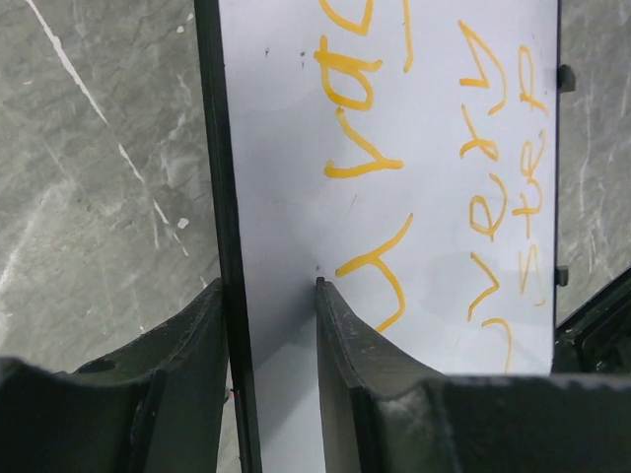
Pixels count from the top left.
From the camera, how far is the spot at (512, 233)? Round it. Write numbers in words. Twenty-five centimetres
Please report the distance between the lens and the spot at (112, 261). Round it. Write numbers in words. Twenty-six centimetres
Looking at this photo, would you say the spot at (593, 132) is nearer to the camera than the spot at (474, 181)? No
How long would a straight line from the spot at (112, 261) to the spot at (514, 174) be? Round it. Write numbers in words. Twenty-four centimetres
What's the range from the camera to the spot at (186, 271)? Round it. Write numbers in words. Twenty-eight centimetres
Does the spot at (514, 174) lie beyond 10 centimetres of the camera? Yes
